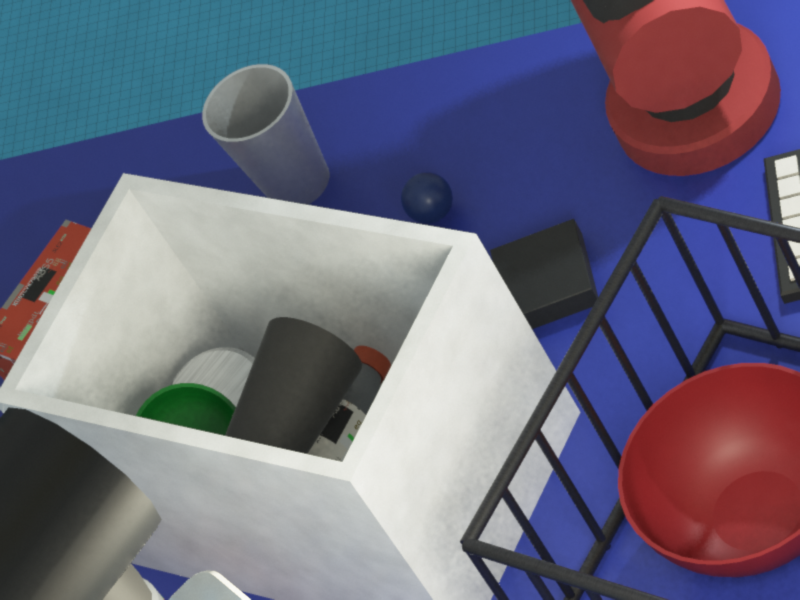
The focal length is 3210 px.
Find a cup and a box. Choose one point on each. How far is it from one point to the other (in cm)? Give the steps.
Cup: pixel (293, 385), depth ≈ 222.4 cm
Box: pixel (548, 273), depth ≈ 237.6 cm
Difference across the image ≈ 20.0 cm
Depth difference = 237.6 − 222.4 = 15.2 cm
Total distance = √(difference across the image² + depth difference²) = √(20.0² + 15.2²) = 25.1 cm
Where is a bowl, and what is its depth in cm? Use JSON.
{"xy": [719, 471], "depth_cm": 223.3}
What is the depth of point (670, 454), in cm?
222.6
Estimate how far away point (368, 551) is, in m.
2.16
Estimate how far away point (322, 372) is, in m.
2.23
